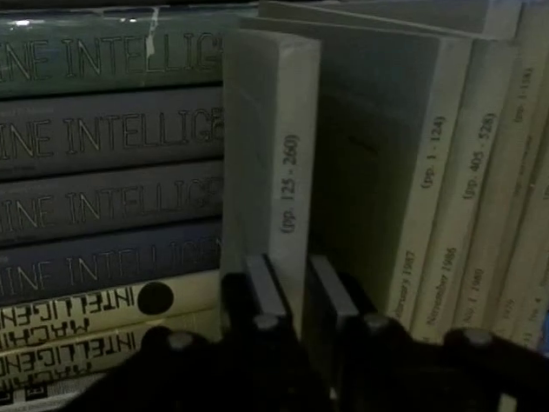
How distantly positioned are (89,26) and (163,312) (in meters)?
0.18

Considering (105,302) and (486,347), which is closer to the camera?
(486,347)

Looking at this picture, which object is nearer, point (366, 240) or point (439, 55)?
point (439, 55)

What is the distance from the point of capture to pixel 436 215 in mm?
194

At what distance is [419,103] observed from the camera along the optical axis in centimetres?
18.0

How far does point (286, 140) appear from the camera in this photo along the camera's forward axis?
151 millimetres

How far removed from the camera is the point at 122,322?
1.193 ft

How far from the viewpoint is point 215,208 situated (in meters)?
0.36

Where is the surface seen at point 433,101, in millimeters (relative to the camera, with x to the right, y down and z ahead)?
(43, -29, 177)

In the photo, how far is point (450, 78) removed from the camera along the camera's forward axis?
176mm

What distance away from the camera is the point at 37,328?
0.34 m

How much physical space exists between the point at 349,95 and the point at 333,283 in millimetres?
83

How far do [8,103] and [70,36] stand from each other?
4.7 centimetres

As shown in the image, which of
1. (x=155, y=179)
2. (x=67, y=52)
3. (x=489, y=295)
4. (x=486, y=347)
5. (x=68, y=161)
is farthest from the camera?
(x=155, y=179)

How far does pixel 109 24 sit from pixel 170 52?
0.116 feet

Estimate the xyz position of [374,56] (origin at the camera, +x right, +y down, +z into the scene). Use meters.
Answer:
(0.030, -0.047, 0.197)

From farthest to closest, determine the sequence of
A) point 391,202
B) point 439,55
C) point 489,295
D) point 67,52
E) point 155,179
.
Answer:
point 155,179, point 67,52, point 489,295, point 391,202, point 439,55

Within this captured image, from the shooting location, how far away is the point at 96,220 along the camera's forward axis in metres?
0.33

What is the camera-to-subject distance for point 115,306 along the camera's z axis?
1.175 ft

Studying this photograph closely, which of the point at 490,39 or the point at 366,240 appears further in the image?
the point at 366,240

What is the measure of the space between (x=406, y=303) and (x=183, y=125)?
178 mm

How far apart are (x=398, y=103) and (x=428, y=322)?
0.07m

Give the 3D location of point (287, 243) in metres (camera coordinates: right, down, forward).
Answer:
(0.003, 0.010, 0.158)
